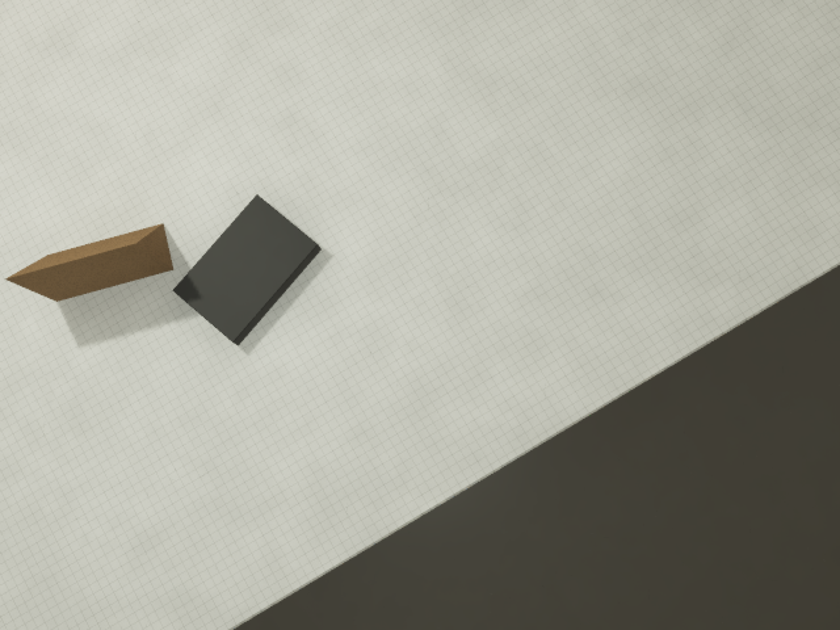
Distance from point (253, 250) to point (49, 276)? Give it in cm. 18.6
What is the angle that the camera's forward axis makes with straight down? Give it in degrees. 10
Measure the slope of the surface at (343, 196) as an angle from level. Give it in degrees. 0
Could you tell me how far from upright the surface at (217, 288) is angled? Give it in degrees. 90
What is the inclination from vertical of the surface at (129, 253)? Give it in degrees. 0
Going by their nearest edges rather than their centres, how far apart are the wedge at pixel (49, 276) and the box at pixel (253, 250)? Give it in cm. 2.1
